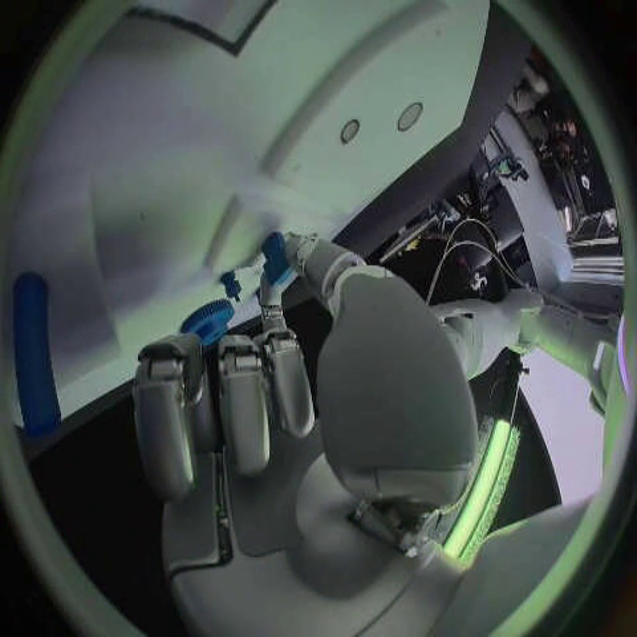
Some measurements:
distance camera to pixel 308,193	108 mm.
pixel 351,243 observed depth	311 mm.
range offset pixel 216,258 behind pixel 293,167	24 mm.
